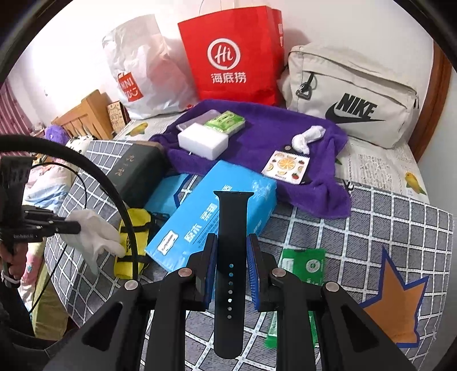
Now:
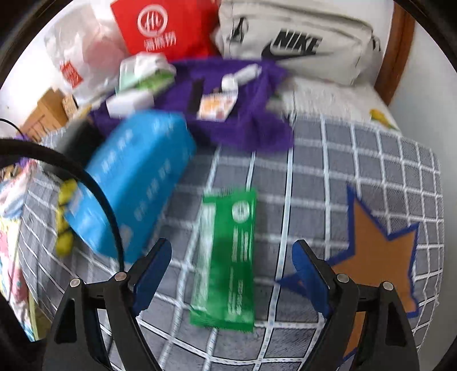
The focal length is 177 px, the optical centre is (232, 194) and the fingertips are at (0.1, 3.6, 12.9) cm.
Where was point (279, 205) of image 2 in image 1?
[337, 261]
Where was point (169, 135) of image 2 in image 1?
[266, 198]
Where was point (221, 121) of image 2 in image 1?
[296, 183]
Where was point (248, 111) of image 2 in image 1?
[323, 180]
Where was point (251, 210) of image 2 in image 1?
[321, 267]
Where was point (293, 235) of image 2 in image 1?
[344, 284]
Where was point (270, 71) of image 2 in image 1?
[336, 138]
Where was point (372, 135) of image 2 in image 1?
[406, 204]
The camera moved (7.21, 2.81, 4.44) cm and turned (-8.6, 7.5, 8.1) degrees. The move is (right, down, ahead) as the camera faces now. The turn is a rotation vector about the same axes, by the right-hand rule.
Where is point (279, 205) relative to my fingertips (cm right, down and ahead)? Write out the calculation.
Same point in image 1: (337, 261)
Lens distortion: too large to triangulate
Depth ≈ 16.7 cm
Right of the camera ≈ 4.6 cm
Down from the camera ≈ 1.1 cm
From the fingertips = (right, down, depth) - fingertips = (4.6, 1.1, 16.7) - (0.1, 3.6, 12.9) = (4.5, -2.5, 3.8) cm
Would closing now pinch that exact spot? no
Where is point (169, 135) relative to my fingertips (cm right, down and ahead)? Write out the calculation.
Same point in image 1: (266, 198)
Lens distortion: too large to triangulate
Depth ≈ 15.6 cm
Right of the camera ≈ -6.0 cm
Down from the camera ≈ -5.7 cm
From the fingertips = (right, down, depth) - fingertips = (-6.0, -5.7, 15.6) - (0.1, 3.6, 12.9) = (-6.1, -9.3, 2.7) cm
Would closing now pinch that exact spot? no
